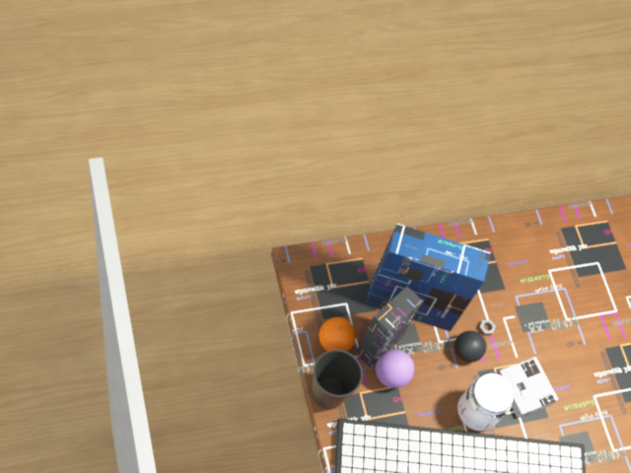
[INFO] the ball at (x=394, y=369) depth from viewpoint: 1.81 m.
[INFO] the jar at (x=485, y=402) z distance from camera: 1.77 m.
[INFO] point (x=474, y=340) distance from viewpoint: 1.86 m.
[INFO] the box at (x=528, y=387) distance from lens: 1.87 m.
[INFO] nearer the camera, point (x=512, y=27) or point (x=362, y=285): Point (x=362, y=285).
